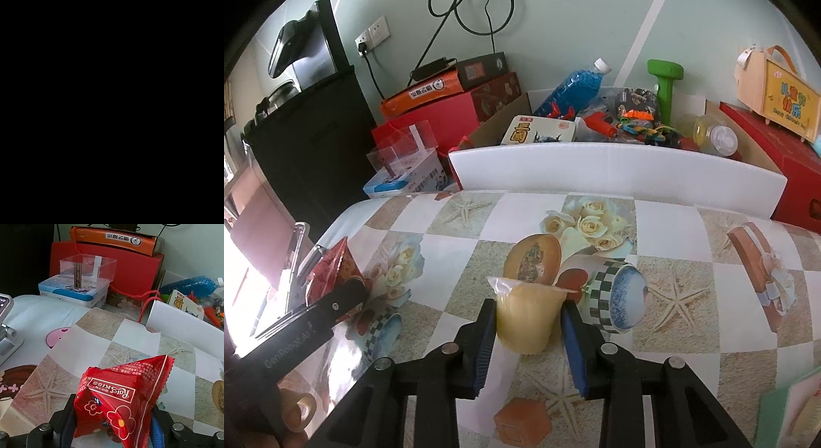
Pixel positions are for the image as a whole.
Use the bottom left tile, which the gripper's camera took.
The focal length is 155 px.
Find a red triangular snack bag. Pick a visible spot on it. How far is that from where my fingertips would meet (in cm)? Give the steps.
Where the fingertips would meet: at (109, 398), depth: about 13.1 cm
Red triangular snack bag: at (123, 394), depth: about 8.9 cm
Ahead = object depth - fingertip depth = 8.9 - 13.1 = -4.2 cm
Right of the fingertips: about 0.8 cm
Down from the fingertips: about -1.4 cm
Distance = sqrt(ahead^2 + right^2 + down^2) = sqrt((-4.2)^2 + 0.8^2 + (-1.4)^2) = 4.5 cm
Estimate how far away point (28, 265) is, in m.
0.316
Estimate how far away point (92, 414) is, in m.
0.096
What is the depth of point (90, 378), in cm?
9.9
